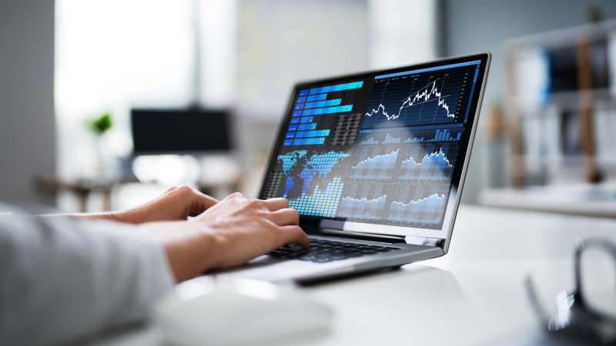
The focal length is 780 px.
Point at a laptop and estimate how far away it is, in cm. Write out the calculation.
Position in the image: (372, 168)
Edge pixels: (270, 279), (485, 53)
Apparent size = sqrt((485 - 270)^2 + (279 - 53)^2) = 312 px
True size: about 40.5 cm
Distance from the camera = focal length * true size / apparent size = 780 * 40.5 / 312 = 101.2 cm
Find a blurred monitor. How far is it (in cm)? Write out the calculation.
Position in the image: (180, 131)
Edge pixels: (132, 131), (229, 130)
Apparent size = sqrt((229 - 132)^2 + (131 - 130)^2) = 97 px
True size: about 45.8 cm
Distance from the camera = focal length * true size / apparent size = 780 * 45.8 / 97 = 368.3 cm
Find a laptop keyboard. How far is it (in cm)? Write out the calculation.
Position in the image: (328, 251)
Edge pixels: (269, 254), (399, 249)
Apparent size = sqrt((399 - 269)^2 + (254 - 249)^2) = 130 px
True size: about 15.4 cm
Distance from the camera = focal length * true size / apparent size = 780 * 15.4 / 130 = 92.4 cm
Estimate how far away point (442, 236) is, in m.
0.921
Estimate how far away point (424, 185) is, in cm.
95.7
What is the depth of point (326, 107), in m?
1.128
